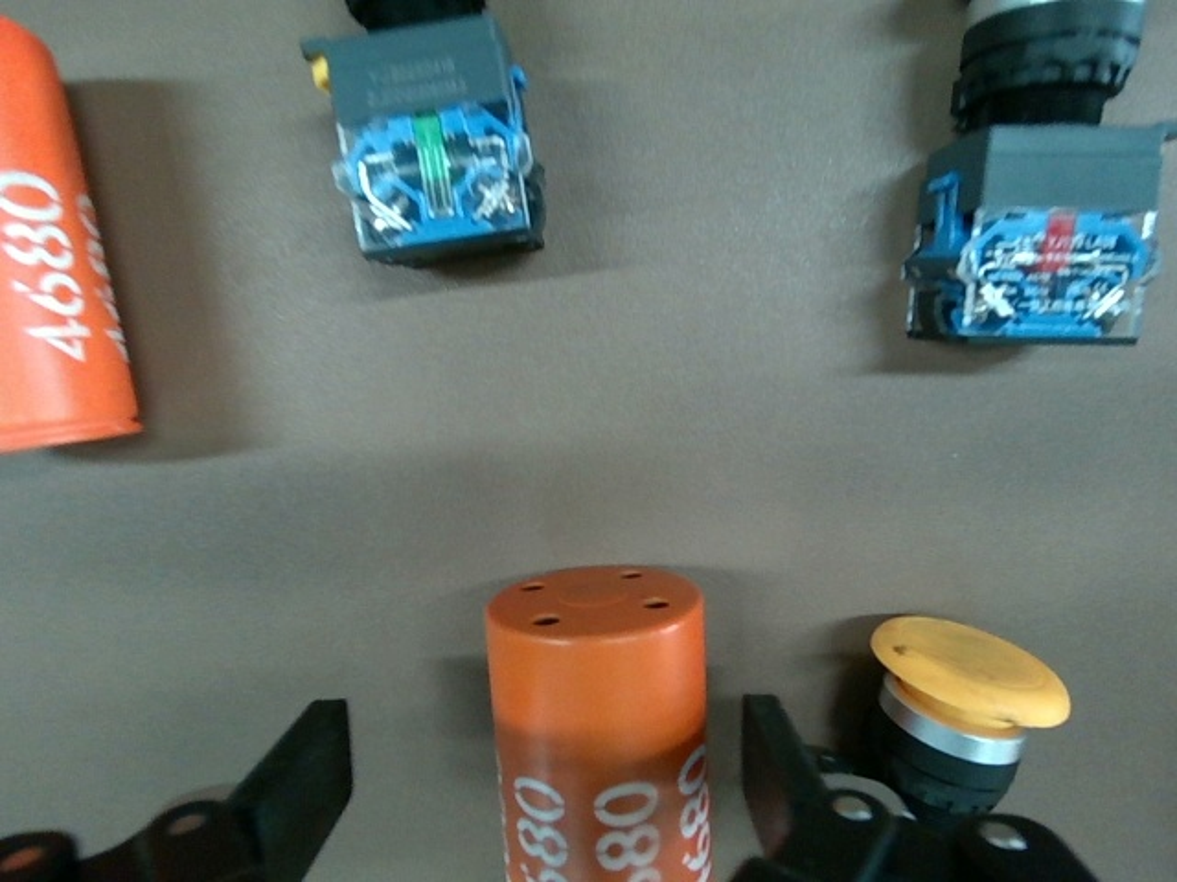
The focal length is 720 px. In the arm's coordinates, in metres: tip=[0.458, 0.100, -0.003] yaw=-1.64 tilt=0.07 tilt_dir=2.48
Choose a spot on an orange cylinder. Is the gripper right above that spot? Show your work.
Orange cylinder: at (598, 724)
Going straight down, the gripper lands at: (549, 718)
Offset right in the picture: about 0.013 m
Offset up in the picture: about 0.017 m
Picture right, in the arm's axes = (cos(yaw), sin(yaw)) = (cos(-1.64), sin(-1.64)) = (-0.069, -0.998)
Picture up, in the arm's axes = (-sin(yaw), cos(yaw)) = (0.998, -0.069)
Move = offset right * picture right + offset up * picture up = 0.013 * (-0.069, -0.998) + 0.017 * (0.998, -0.069) = (0.016, -0.014) m
Goal = tip + move = (0.458, 0.100) + (0.016, -0.014) = (0.474, 0.086) m
Length of the move = sqrt(0.016^2 + (-0.014)^2) = 0.021 m
Lined up (within 0.02 m)? 0.021 >= 0.02, so no
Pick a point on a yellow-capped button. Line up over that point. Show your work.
Yellow-capped button: at (966, 710)
Going straight down, the gripper lands at: (549, 718)
Offset right in the picture: about 0.085 m
Offset up in the picture: about 0.013 m
Picture right, in the arm's axes = (cos(yaw), sin(yaw)) = (cos(-1.64), sin(-1.64)) = (-0.069, -0.998)
Picture up, in the arm's axes = (-sin(yaw), cos(yaw)) = (0.998, -0.069)
Move = offset right * picture right + offset up * picture up = 0.085 * (-0.069, -0.998) + 0.013 * (0.998, -0.069) = (0.007, -0.086) m
Goal = tip + move = (0.458, 0.100) + (0.007, -0.086) = (0.465, 0.014) m
Length of the move = sqrt(0.007^2 + (-0.086)^2) = 0.086 m
Lined up before moving (within 0.02 m)? 0.086 >= 0.02, so no
